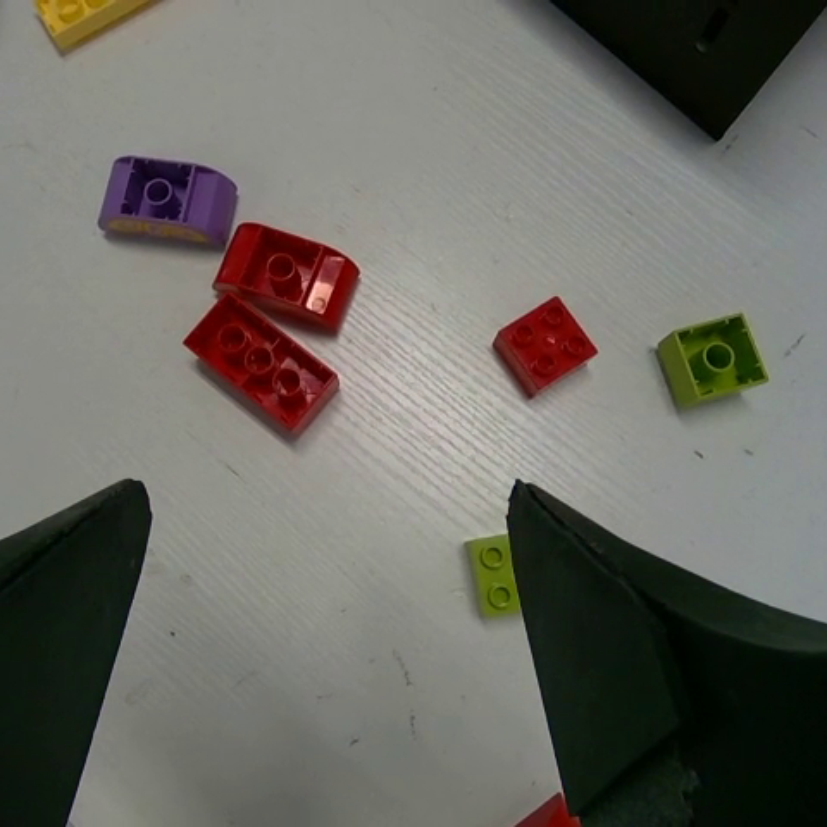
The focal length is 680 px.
- Which way, right or left, should the robot turn its wrist to bring the purple lego at (166,198) to the middle of the picture?
- left
- If the lime green lego at (708,360) stays put and the purple lego at (166,198) is nudged so they touch, which way is the purple lego at (166,198) nudged, left or right, as the camera sees it?
- right
